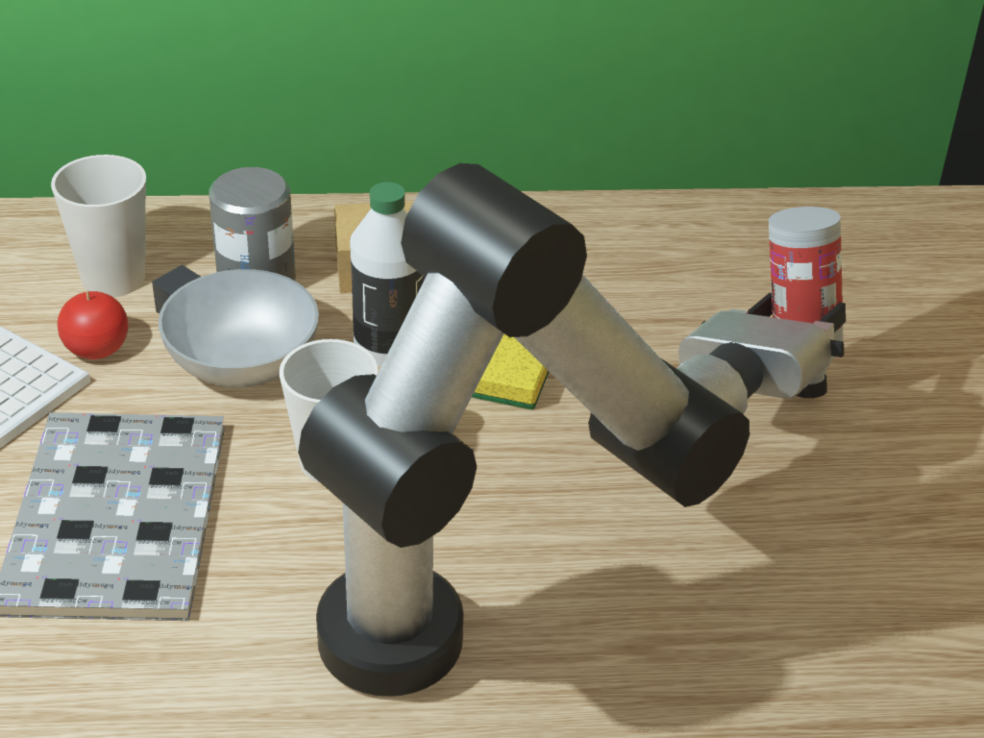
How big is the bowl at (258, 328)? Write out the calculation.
Physical size ≈ 13.9 cm
Opposite edges: (159, 328), (316, 328)
Size in pixels = 316 - 159 = 157 px
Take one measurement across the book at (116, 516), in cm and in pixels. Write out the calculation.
Physical size ≈ 15.1 cm
Opposite edges: (19, 514), (208, 518)
Size in pixels = √((208 - 19)² + (518 - 514)²) = 189 px
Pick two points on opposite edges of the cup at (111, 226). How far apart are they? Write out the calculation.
Physical size ≈ 7.2 cm
Opposite edges: (64, 226), (145, 226)
Size in pixels = 145 - 64 = 81 px
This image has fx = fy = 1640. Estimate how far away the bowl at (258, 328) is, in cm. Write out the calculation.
Distance = focal length · physical size / size in pixels = 1640 · 13.9 / 157 = 145.2 cm
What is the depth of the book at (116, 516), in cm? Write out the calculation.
Distance = focal length · physical size / size in pixels = 1640 · 15.1 / 189 = 131.0 cm
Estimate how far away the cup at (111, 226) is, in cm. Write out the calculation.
Distance = focal length · physical size / size in pixels = 1640 · 7.2 / 81 = 145.8 cm
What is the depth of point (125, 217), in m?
1.483
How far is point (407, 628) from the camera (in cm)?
118.1
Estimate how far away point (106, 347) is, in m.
1.448
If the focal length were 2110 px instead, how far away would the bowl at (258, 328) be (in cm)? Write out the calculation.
Distance = focal length · physical size / size in pixels = 2110 · 13.9 / 157 = 186.8 cm
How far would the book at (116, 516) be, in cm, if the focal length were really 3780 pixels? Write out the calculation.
Distance = focal length · physical size / size in pixels = 3780 · 15.1 / 189 = 302.0 cm
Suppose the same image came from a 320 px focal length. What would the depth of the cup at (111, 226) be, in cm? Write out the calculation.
Distance = focal length · physical size / size in pixels = 320 · 7.2 / 81 = 28.4 cm
